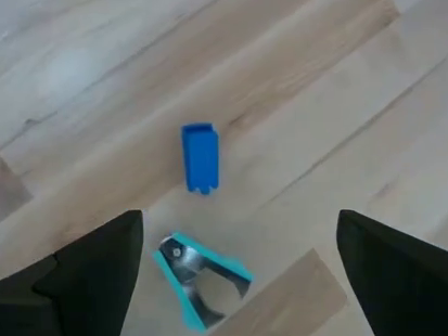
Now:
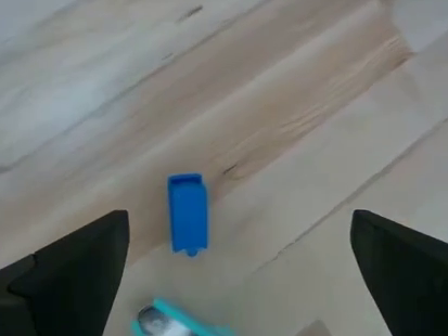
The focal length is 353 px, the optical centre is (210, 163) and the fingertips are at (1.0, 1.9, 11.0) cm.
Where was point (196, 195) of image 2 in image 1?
[208, 141]
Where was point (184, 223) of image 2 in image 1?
[198, 166]
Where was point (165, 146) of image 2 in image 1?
[178, 100]
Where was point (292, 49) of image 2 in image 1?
[291, 9]
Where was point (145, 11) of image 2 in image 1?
out of view
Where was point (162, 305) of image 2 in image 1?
[180, 237]
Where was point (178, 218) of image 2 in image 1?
[192, 162]
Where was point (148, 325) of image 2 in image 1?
[168, 253]
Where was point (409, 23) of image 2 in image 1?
out of view
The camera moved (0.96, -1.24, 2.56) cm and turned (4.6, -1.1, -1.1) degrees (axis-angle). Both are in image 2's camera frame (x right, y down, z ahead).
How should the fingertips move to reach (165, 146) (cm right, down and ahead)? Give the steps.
In image 1: (178, 100)
Lens distortion: small
Without the rotation = (178, 100) rotated by (-4.6, 1.1, 1.1) degrees = (186, 128)
Shift in x = 186 - 165 = 21 px
Pixels from centre = 186 - 210 = -24 px
Depth = (focal length * move right - pixels from centre * move ahead) / shift = (353 * 0.96 - (-24) * 2.56) / 21 = (338.88 - (-61.44)) / 21 = 400.32 / 21 = 19.1 cm
Right of the camera = (x - centre x) * depth / focal length = (165 - 210) * 19.1 / 353 = -2.4 cm
Down from the camera = (y - centre y) * depth / focal length = (146 - 163) * 19.1 / 353 = -0.9 cm
From the fingertips = (right, down, depth) - fingertips = (-2.4, -0.9, 19.1) - (1.0, 1.9, 11.0) = (-3.4, -2.8, 8.1) cm
Between the fingers? no
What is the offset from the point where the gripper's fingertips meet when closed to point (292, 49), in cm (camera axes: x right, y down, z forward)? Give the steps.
In image 1: (291, 9)
Lens distortion: small
Without the rotation = (291, 9) rotated by (-4.6, 1.1, 1.1) degrees = (298, 43)
Shift in x = 298 - 292 = 6 px, too small to triangulate
Estimated depth: about 20.4 cm
Right of the camera = (x - centre x) * depth / focal length = (292 - 210) * 20.4 / 353 = 4.7 cm
Down from the camera = (y - centre y) * depth / focal length = (49 - 163) * 20.4 / 353 = -6.6 cm
From the fingertips = (right, down, depth) - fingertips = (4.7, -6.6, 20.4) - (1.0, 1.9, 11.0) = (3.7, -8.5, 9.4) cm
Between the fingers? no
